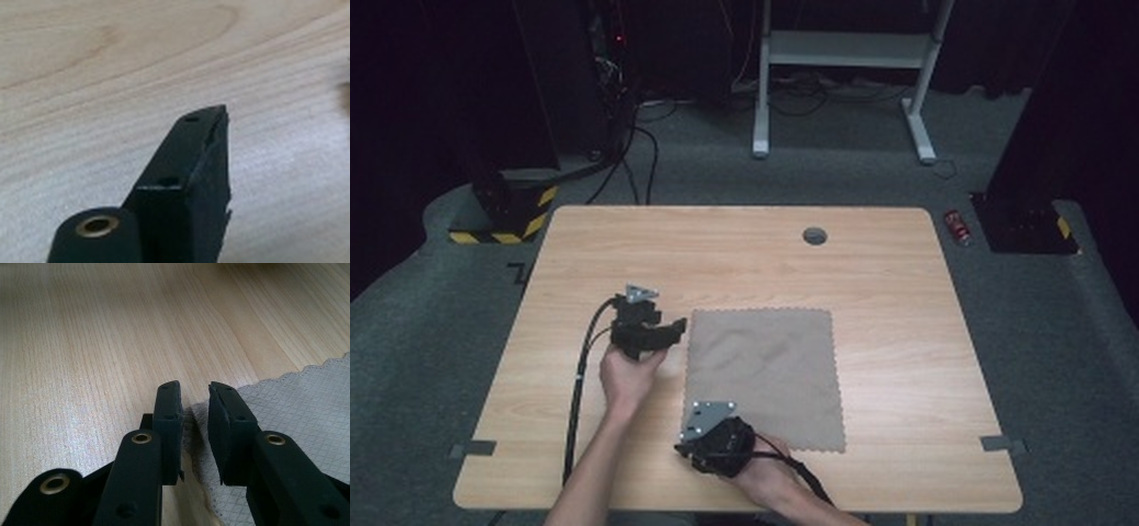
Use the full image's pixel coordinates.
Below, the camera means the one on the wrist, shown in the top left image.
- What distance separates pixel <190, 198> from the camera? Use meters.
- 0.073 m
- Is pixel <229, 253> or pixel <261, 9> the nearer one?
- Pixel <229, 253>
- Give me the range from the camera to pixel <277, 179>. Use meters.
- 0.137 m
- How far into the scene is pixel <225, 5>, counting from the camera? Use meters.
- 0.168 m
- the depth at pixel <129, 114>? Use meters.
- 0.150 m
- Less than 0.08 m between the lens and pixel <240, 62>?
- No
